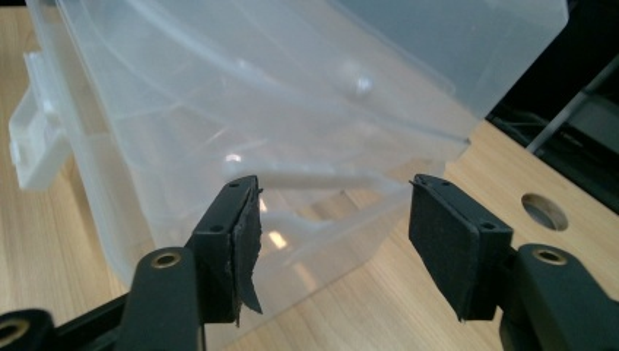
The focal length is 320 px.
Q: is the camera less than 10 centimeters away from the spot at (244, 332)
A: No
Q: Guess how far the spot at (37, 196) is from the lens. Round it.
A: 24 centimeters
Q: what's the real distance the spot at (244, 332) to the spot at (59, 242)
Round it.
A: 14 centimeters
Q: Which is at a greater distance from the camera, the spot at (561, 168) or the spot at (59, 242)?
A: The spot at (561, 168)
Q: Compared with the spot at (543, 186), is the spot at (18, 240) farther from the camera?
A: No
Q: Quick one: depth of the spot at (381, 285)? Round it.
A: 24 centimeters
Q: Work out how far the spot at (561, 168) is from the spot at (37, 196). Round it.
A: 195 centimeters
